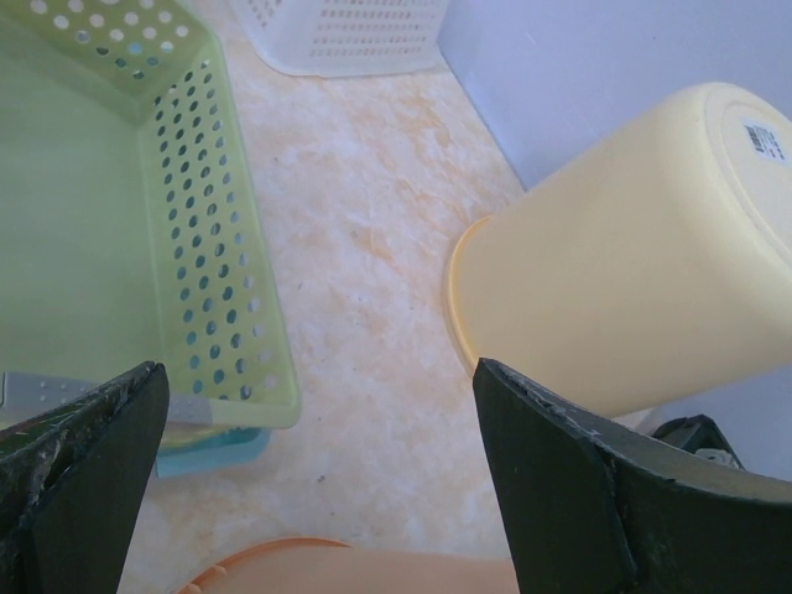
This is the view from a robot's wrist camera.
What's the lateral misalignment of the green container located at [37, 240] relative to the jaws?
150 millimeters to the left
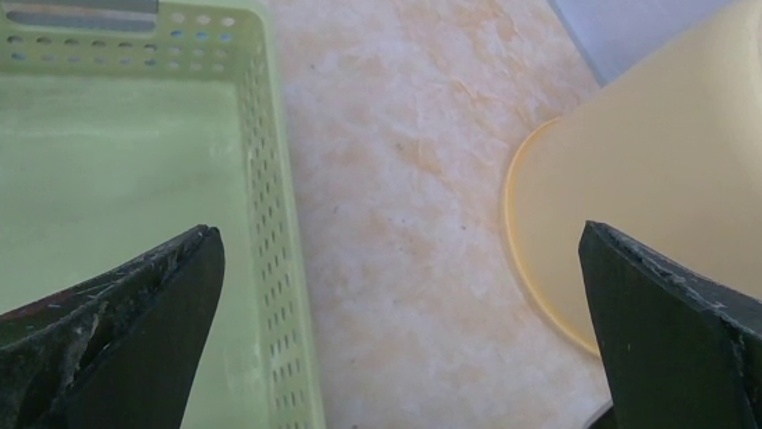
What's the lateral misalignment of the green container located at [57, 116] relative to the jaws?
241 millimeters to the left
